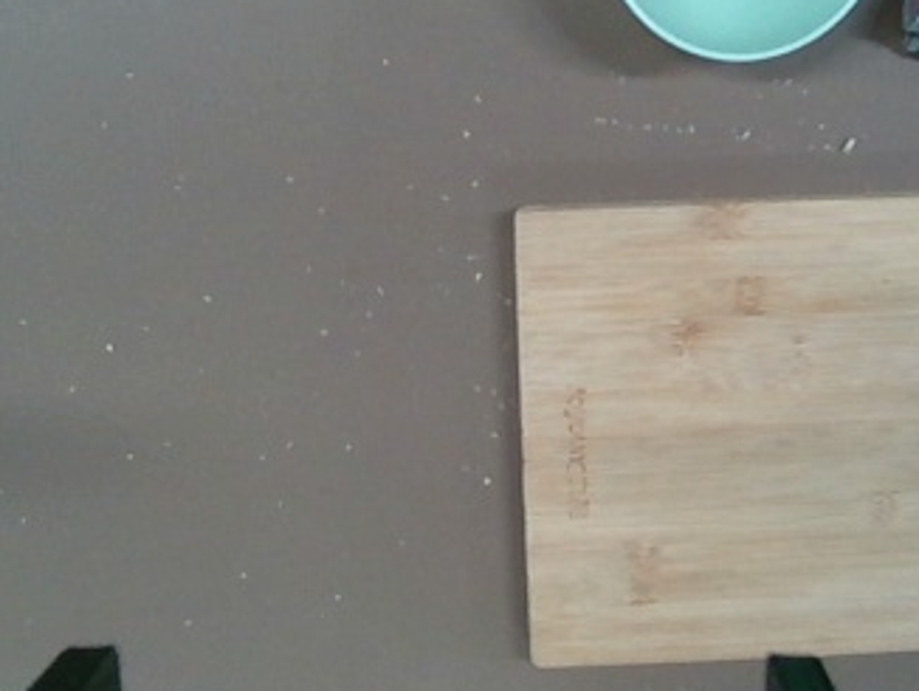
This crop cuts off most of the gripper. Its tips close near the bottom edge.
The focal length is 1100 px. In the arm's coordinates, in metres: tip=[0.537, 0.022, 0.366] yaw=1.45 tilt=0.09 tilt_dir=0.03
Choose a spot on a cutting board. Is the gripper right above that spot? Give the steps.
Cutting board: at (754, 376)
Spot straight below the gripper: (485, 256)
Offset right in the picture: about 0.129 m
Offset up in the picture: about -0.059 m
Picture right, in the arm's axes = (cos(yaw), sin(yaw)) = (cos(1.45), sin(1.45)) = (0.121, 0.993)
Picture up, in the arm's axes = (-sin(yaw), cos(yaw)) = (-0.993, 0.121)
Move = offset right * picture right + offset up * picture up = 0.129 * (0.121, 0.993) + (-0.059) * (-0.993, 0.121) = (0.074, 0.121) m
New position = tip + move = (0.537, 0.022) + (0.074, 0.121) = (0.611, 0.143) m
Length of the move = sqrt(0.074^2 + 0.121^2) = 0.142 m
Lined up (within 0.02 m)? 0.142 >= 0.02, so no
